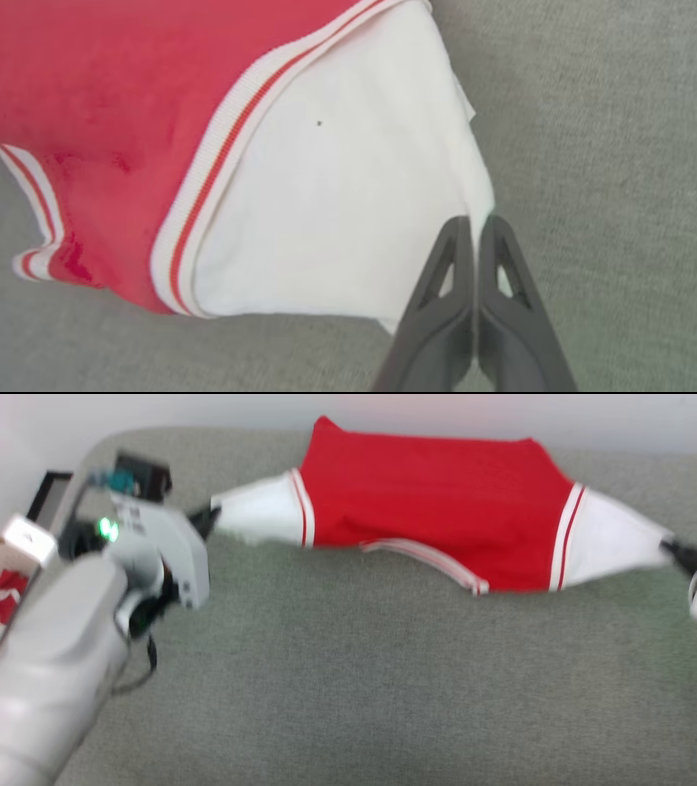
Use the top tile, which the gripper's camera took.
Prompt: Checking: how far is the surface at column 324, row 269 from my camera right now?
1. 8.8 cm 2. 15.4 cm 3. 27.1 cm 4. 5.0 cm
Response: 2

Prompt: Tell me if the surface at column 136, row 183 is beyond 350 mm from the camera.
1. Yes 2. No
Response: 2

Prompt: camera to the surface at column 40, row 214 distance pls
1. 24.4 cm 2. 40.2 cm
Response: 1

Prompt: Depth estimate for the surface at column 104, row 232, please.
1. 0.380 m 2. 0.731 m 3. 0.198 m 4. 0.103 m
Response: 3

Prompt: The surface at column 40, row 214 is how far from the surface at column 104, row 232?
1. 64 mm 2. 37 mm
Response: 1

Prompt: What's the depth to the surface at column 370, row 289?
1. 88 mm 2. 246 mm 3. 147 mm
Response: 3

